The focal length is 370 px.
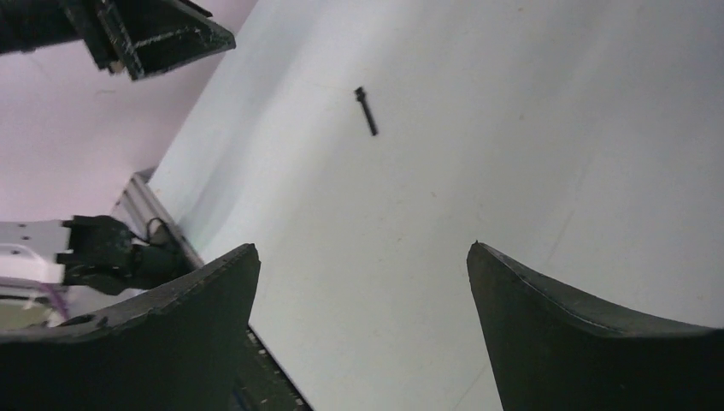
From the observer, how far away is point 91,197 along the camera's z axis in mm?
728

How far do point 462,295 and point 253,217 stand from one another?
1.009 feet

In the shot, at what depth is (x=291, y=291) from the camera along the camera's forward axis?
0.422 m

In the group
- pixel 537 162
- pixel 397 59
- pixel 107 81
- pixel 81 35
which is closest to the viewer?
pixel 81 35

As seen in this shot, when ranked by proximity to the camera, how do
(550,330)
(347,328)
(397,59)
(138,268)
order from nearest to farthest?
(550,330), (347,328), (397,59), (138,268)

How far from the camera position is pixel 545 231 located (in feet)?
0.965

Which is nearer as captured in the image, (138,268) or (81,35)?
(81,35)

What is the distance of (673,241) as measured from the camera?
24.7 centimetres

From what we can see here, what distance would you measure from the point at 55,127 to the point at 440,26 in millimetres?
671

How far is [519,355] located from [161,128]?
824 millimetres

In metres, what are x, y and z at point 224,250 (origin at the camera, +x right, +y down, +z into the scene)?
(-0.192, 0.063, 0.514)

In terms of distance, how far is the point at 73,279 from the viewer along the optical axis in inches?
16.89

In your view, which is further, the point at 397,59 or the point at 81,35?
the point at 397,59

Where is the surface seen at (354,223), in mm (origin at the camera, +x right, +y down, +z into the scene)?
(-8, 20, 404)

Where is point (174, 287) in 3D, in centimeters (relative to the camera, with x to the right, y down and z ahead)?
(-4.9, 2.1, 9.6)

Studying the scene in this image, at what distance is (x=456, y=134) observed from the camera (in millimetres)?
368

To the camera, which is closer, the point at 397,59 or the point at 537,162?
the point at 537,162

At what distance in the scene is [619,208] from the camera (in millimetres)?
271

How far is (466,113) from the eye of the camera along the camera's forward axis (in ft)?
1.215

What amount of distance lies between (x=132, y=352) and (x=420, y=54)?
43.0 centimetres

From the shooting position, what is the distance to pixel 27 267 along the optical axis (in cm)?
40.4

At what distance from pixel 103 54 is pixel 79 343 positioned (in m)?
0.273

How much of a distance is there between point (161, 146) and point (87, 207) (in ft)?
0.609
